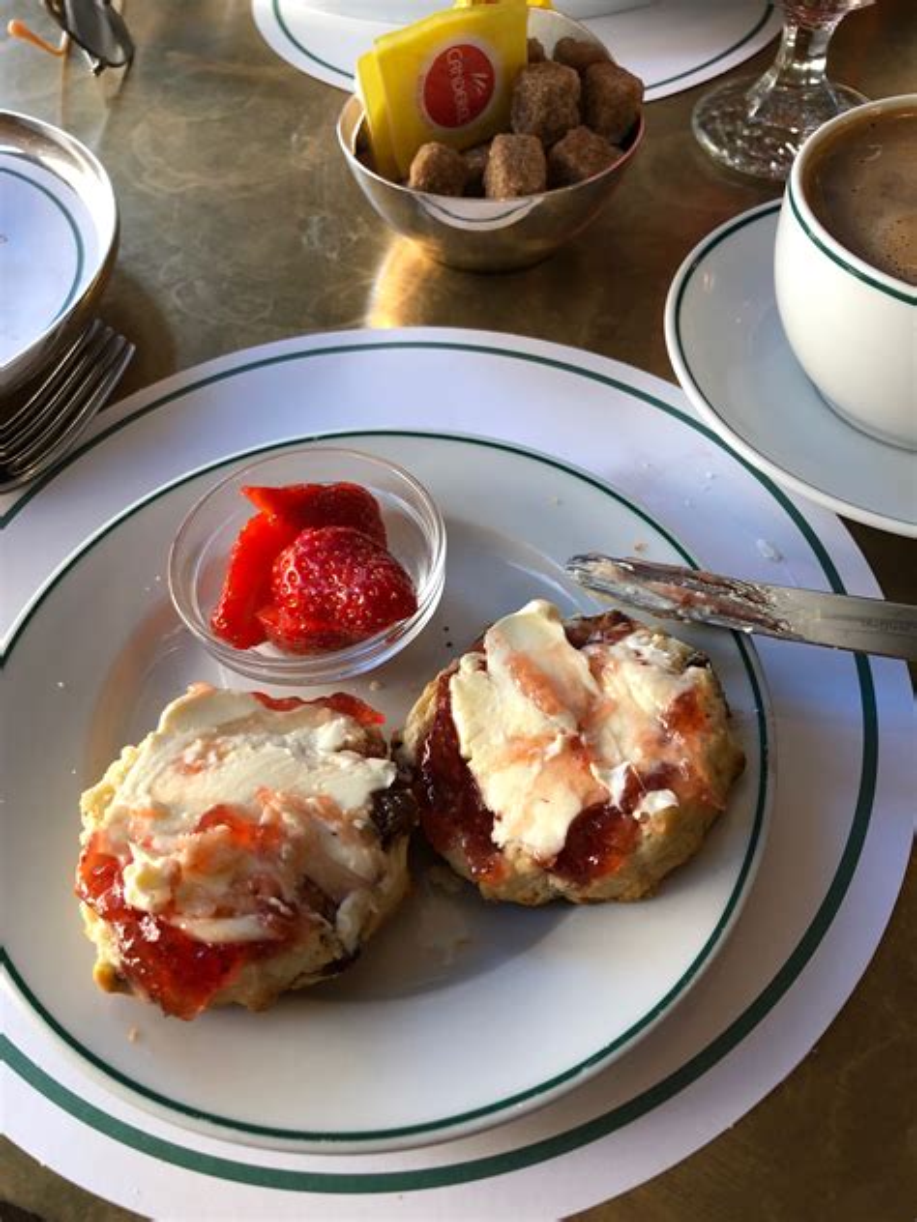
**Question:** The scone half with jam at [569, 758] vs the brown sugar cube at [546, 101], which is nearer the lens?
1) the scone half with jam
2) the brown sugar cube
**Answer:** 1)

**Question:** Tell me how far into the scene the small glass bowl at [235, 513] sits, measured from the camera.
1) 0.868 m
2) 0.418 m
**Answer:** 2)

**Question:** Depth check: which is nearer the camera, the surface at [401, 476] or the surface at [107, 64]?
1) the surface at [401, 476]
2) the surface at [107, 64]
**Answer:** 1)

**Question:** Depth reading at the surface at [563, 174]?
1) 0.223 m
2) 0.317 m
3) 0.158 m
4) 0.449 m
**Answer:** 4)

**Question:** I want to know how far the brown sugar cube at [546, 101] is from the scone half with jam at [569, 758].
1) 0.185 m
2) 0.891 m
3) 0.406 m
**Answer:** 1)

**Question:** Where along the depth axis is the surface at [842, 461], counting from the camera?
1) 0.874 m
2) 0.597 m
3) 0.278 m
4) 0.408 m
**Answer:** 4)

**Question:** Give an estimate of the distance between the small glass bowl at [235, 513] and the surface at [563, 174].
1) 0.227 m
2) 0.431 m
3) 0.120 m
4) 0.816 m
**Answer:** 3)

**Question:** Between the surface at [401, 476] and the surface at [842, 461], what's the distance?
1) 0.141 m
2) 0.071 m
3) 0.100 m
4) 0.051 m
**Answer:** 3)

